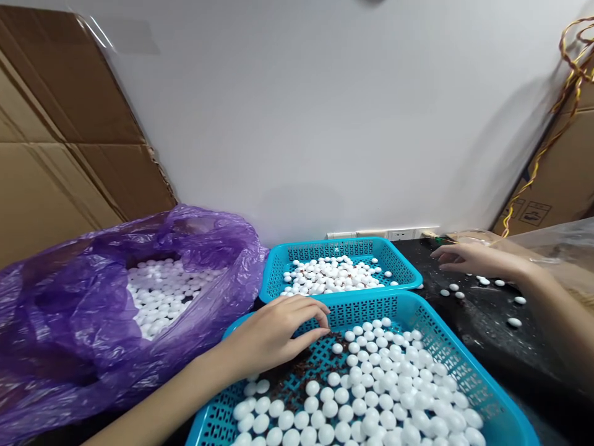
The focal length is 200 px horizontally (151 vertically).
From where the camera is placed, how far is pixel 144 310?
0.402m

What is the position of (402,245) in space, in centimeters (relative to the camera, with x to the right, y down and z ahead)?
(31.4, 8.9, 54.0)

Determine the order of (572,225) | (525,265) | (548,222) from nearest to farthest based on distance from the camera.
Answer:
(525,265), (572,225), (548,222)

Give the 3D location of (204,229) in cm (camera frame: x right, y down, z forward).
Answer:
(-19.5, 1.9, 48.8)

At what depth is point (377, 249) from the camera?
478mm

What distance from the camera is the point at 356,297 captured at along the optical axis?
297mm

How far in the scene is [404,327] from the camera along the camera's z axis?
0.290 m

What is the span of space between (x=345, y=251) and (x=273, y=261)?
0.176 meters

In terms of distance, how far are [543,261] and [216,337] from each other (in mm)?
696

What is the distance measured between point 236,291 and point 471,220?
66.8 cm

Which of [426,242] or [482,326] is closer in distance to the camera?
[482,326]

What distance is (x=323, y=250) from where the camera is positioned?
1.610 feet

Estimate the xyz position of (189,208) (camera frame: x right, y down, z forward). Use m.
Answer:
(-0.202, -0.037, 0.435)

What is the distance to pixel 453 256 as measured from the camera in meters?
0.314

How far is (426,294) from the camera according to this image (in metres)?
0.343

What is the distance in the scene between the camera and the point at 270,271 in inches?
15.96

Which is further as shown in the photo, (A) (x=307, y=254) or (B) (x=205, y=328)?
(A) (x=307, y=254)

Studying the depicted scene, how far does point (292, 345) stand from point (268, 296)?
0.127 meters

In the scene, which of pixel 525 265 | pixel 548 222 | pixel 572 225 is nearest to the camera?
pixel 525 265

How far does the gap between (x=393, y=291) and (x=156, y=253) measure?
486 millimetres

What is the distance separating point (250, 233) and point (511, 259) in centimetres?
38.9

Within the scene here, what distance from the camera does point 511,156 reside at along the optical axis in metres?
0.412

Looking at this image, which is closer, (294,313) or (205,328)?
(294,313)
